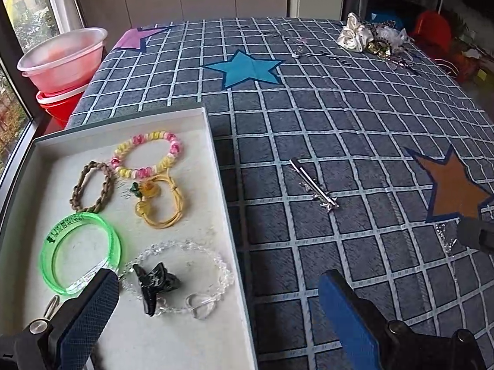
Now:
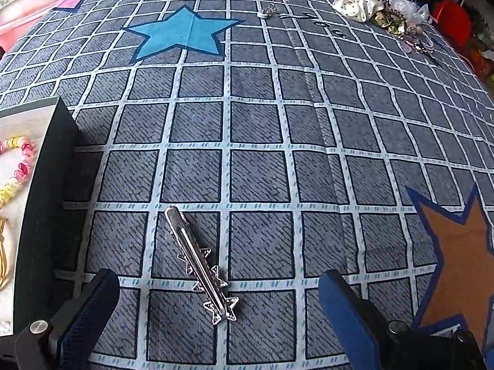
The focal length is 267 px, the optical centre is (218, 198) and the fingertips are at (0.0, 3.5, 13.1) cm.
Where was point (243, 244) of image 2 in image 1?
[329, 175]
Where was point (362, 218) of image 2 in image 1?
[383, 162]
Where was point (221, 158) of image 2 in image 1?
[304, 138]
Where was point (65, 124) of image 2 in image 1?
[208, 121]
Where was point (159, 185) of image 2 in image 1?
[276, 152]
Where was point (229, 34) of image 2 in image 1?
[279, 70]
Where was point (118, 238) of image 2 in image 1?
[262, 179]
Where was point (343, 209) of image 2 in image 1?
[373, 158]
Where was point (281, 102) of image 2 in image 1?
[326, 109]
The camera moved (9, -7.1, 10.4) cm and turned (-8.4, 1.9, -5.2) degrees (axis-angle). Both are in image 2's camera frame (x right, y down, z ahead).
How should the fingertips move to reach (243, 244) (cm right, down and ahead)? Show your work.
Same point in image 1: (329, 175)
Lens distortion: small
Corrected for the turn = (329, 175) rotated by (8.4, -1.9, 5.2) degrees = (324, 145)
Parallax in y = 145 - 244 = -99 px
Pixels from centre = 145 - 198 = -53 px
Depth = (focal length * move down - pixels from centre * move ahead) / parallax = (267 * (-7.1) - (-53) * 10.4) / (-99) = (-1895.7 - (-551.2)) / (-99) = -1344.5 / (-99) = 13.6 cm
Right of the camera = (x - centre x) * depth / focal length = (243 - 218) * 13.6 / 267 = 1.3 cm
Down from the camera = (y - centre y) * depth / focal length = (244 - 198) * 13.6 / 267 = 2.3 cm
From the fingertips = (right, down, depth) - fingertips = (1.3, 2.3, 13.6) - (0.0, 3.5, 13.1) = (1.3, -1.2, 0.5) cm
Between the fingers? maybe
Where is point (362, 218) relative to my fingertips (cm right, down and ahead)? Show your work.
Same point in image 1: (383, 162)
Lens distortion: too large to triangulate
Depth ~ 14.4 cm
Right of the camera ~ 8.7 cm
Down from the camera ~ 1.3 cm
From the fingertips = (right, down, depth) - fingertips = (8.7, 1.3, 14.4) - (0.0, 3.5, 13.1) = (8.7, -2.2, 1.3) cm
Between the fingers? no
